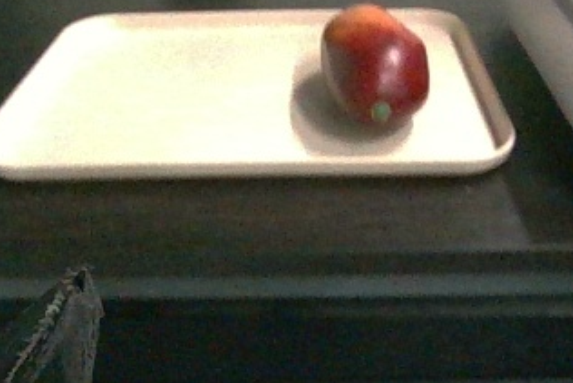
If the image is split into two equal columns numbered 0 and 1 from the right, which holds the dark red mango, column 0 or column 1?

column 0

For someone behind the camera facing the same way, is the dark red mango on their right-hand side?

yes

